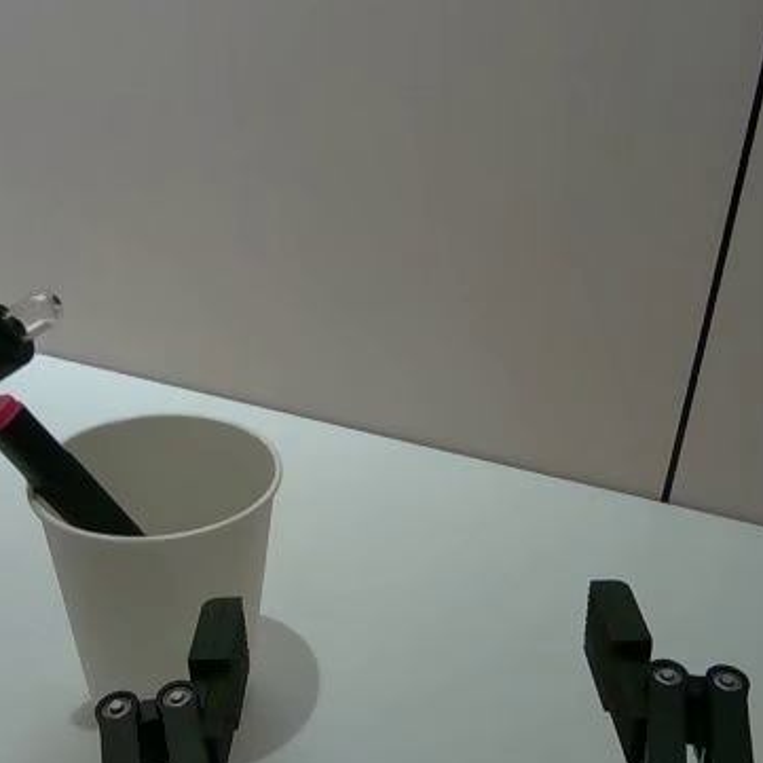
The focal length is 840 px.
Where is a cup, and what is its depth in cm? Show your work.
Pixel: (170, 592)
Opposite edges: (58, 581), (270, 514)
Size in the image = √((270 - 58)² + (581 - 514)²) = 222 px
Real size ≈ 7.7 cm
Distance from the camera = focal length × real size / size in the image = 840 × 7.7 / 222 = 29.1 cm
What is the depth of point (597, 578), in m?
0.450
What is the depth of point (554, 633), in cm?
41.0
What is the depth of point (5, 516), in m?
0.463
